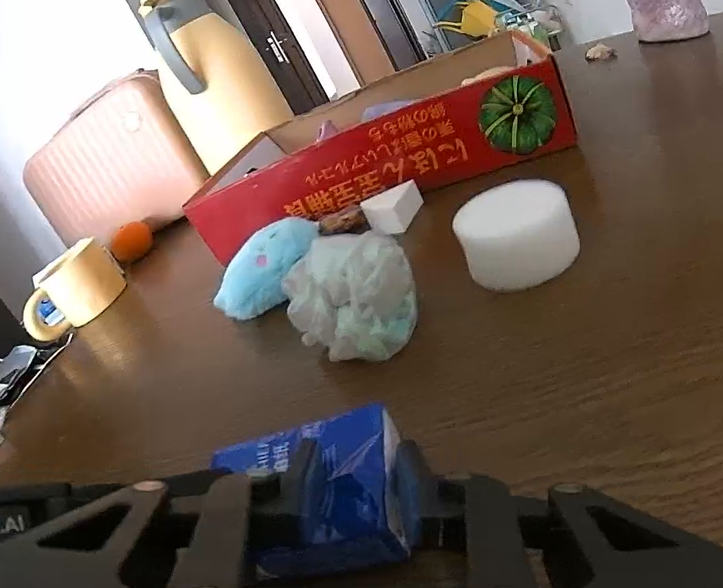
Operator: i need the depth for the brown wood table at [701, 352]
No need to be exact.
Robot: approx. 0.16 m
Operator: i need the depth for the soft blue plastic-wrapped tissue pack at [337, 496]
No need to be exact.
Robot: approx. 0.13 m
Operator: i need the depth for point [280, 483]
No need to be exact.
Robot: approx. 0.11 m
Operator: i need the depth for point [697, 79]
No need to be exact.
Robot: approx. 0.37 m
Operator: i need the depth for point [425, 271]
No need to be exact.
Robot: approx. 0.30 m
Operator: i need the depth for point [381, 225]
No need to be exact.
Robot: approx. 0.36 m
